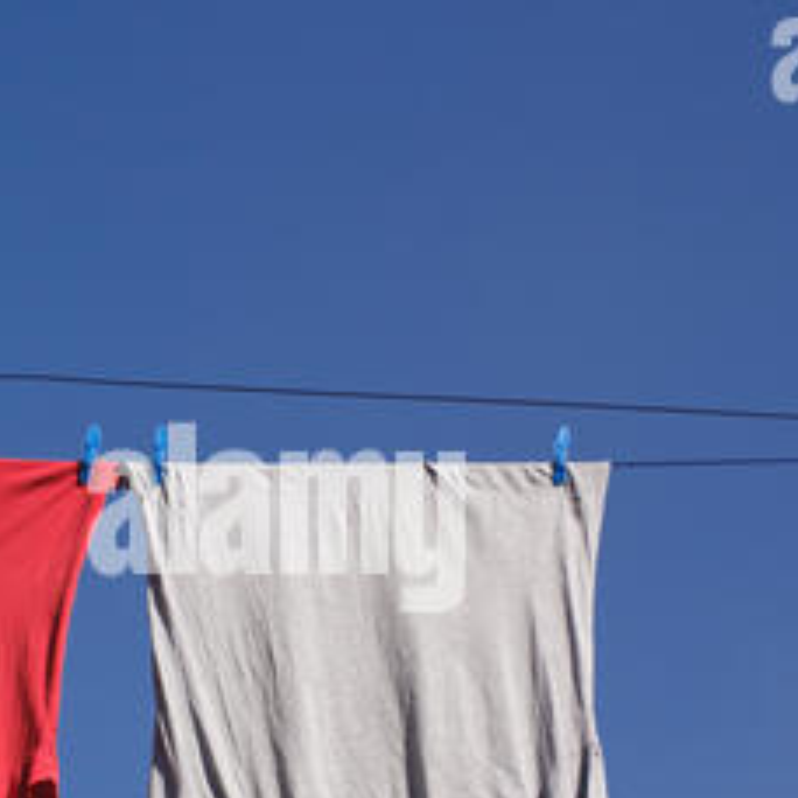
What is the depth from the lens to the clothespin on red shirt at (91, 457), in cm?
797.3
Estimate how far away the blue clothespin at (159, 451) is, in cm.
796.9
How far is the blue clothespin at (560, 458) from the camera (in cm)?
811.3
